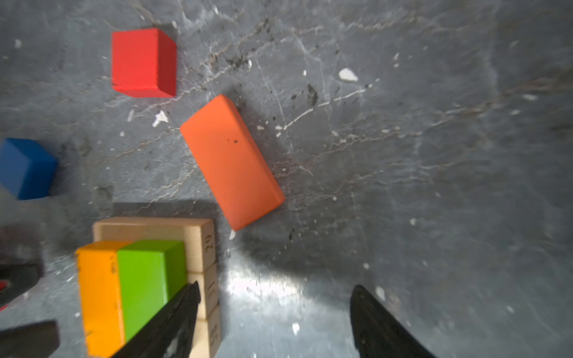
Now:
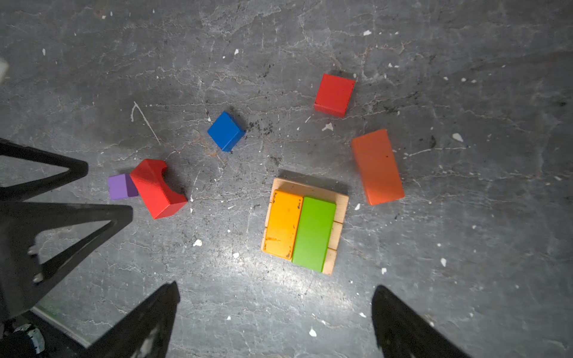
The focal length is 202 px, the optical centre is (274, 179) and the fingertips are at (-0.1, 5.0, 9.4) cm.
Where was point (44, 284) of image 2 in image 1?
out of view
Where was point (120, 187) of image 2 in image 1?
out of view
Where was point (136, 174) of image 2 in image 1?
out of view
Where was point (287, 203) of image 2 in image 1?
[97, 267]
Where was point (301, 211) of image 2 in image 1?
[119, 276]
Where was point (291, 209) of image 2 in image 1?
[105, 276]
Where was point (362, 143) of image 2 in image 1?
[192, 129]
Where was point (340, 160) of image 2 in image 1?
[189, 165]
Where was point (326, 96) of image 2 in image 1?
[125, 67]
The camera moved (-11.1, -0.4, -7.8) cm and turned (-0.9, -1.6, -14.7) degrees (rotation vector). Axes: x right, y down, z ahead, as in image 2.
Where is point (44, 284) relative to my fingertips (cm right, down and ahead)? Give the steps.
Same point in image 1: out of view, so can't triangulate
Depth by eye ≈ 13.4 cm
Right of the camera ≈ -15.3 cm
Down from the camera ≈ 6.6 cm
Offset = (right, down, depth) - fingertips = (-15.3, 6.6, 13.4) - (-0.1, 5.0, 9.4) = (-15.2, 1.6, 4.0) cm
Is that point where the fingertips would close? no
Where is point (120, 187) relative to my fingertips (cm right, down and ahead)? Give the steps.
Same point in image 1: out of view, so can't triangulate
Depth by eye ≈ 26.0 cm
Right of the camera = (x - centre x) · depth / focal length = (120 - 274) · 26.0 / 202 = -19.8 cm
Down from the camera = (y - centre y) · depth / focal length = (187 - 179) · 26.0 / 202 = 1.0 cm
Offset = (right, down, depth) - fingertips = (-19.8, 1.0, 26.0) - (-0.1, 5.0, 9.4) = (-19.7, -4.0, 16.6) cm
Is that point where the fingertips would close? no
